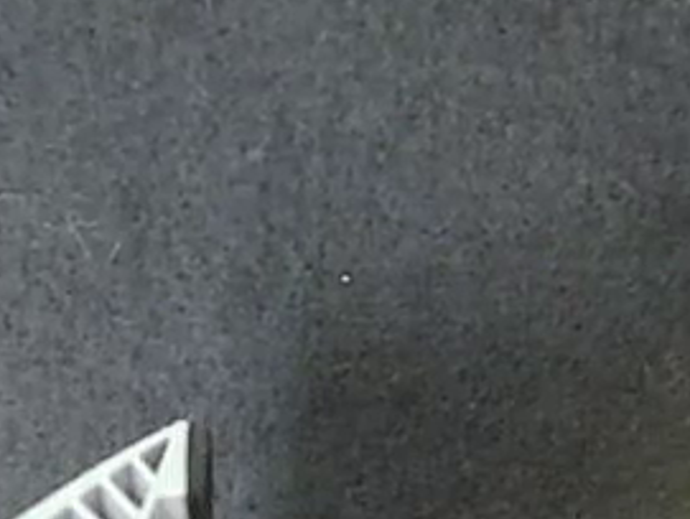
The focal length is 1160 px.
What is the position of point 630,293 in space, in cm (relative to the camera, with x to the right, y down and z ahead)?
(3.4, 0.4, 14.0)

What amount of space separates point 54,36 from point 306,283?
0.04 metres

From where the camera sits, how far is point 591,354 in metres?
0.14

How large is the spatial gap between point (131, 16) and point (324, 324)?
0.04 metres

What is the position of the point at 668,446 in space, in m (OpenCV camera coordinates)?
(0.038, 0.022, 0.140)

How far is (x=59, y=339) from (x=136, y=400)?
0.01m

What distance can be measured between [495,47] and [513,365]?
0.04 m

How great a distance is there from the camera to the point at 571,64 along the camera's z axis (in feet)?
0.46

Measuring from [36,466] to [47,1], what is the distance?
2.28 inches

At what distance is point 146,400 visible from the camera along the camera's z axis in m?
0.14

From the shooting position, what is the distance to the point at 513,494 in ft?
0.46

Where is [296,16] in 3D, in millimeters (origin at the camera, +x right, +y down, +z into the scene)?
(-6, -29, 140)

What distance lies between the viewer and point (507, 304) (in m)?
0.14

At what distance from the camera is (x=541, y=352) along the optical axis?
5.52 inches

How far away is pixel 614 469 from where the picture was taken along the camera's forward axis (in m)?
0.14

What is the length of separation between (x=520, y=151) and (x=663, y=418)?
3.6cm

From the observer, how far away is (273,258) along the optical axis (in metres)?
0.14

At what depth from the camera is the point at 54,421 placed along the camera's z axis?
0.14 meters
